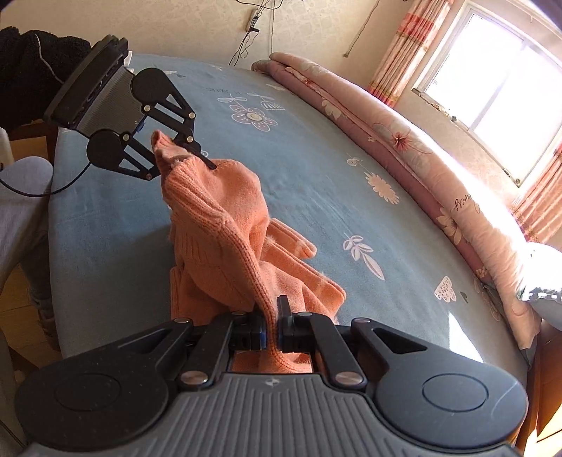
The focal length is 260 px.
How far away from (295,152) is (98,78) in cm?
58.8

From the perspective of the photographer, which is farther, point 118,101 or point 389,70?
point 389,70

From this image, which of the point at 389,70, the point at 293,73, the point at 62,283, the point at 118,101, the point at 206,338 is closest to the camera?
the point at 206,338

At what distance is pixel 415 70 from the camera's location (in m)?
1.907

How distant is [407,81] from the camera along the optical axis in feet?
6.512

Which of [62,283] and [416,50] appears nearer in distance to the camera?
[62,283]

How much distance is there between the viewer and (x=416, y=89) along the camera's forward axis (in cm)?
203.2

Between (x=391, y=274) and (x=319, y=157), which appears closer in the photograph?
(x=391, y=274)

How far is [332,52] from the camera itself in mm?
2044

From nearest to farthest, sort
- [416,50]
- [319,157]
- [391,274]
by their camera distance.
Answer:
1. [391,274]
2. [319,157]
3. [416,50]

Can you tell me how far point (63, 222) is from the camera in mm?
293

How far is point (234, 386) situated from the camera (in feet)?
0.177

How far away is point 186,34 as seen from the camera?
1323mm

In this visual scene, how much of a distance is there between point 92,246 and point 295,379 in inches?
13.62

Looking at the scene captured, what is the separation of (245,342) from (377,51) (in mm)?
3052

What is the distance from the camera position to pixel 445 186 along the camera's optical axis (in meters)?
0.759

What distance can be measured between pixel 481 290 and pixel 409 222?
0.374 meters

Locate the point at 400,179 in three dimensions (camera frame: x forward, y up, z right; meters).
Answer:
(0.909, 0.240, 0.498)

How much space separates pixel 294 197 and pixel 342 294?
263 millimetres

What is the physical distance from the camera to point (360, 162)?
0.873 m

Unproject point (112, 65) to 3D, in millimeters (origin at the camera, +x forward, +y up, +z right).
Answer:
(169, 165, -150)

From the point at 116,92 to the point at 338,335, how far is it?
0.942ft

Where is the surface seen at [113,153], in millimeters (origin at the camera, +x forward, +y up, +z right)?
(226, 92, -166)
